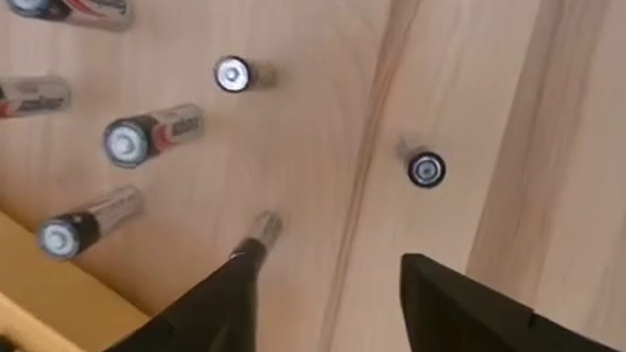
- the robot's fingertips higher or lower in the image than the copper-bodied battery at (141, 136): Lower.
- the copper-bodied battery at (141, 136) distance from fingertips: 7.1 centimeters.
